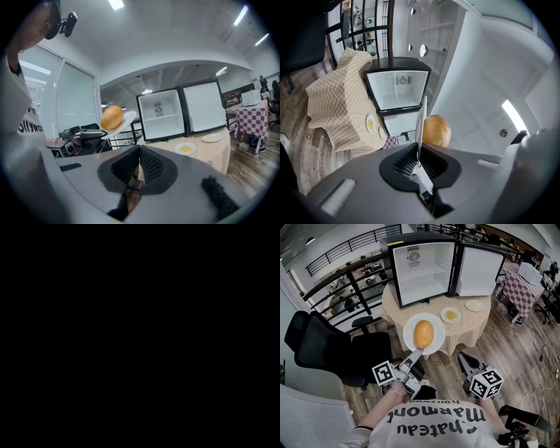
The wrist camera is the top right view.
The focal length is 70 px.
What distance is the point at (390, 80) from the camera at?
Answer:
Depth: 60 centimetres.
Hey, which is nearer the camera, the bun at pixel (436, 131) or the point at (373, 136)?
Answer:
The bun at pixel (436, 131) sits closer.
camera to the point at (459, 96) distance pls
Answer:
227 centimetres.
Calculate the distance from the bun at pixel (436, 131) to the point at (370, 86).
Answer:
Estimated: 50 centimetres.
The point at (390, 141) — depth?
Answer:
It's about 159 centimetres away.
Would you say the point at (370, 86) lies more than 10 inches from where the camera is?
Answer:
yes
